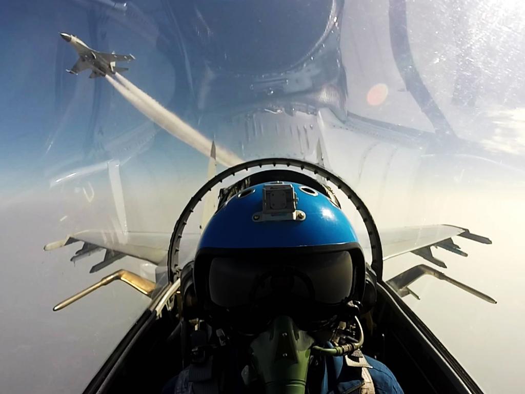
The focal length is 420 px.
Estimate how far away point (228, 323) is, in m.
0.659
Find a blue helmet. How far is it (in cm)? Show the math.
Location: (278, 258)
Endpoints: (193, 271), (358, 244)
Apparent span = √((358 - 193)² + (271 - 244)²) = 167 px
True span ≈ 26.3 cm
Depth = focal length · true span / apparent span = 420 · 26.3 / 167 = 66.1 cm
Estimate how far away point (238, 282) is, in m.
0.652
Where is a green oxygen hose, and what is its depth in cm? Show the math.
Location: (342, 347)
Endpoints: (313, 351), (364, 336)
Apparent span = √((364 - 313)² + (351 - 336)²) = 53 px
True span ≈ 7.9 cm
Depth = focal length · true span / apparent span = 420 · 7.9 / 53 = 62.6 cm
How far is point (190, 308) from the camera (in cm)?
75.5
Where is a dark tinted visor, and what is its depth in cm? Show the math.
Location: (281, 281)
Endpoints: (209, 283), (351, 278)
Apparent span = √((351 - 209)² + (283 - 278)²) = 142 px
True span ≈ 22.2 cm
Depth = focal length · true span / apparent span = 420 · 22.2 / 142 = 65.7 cm
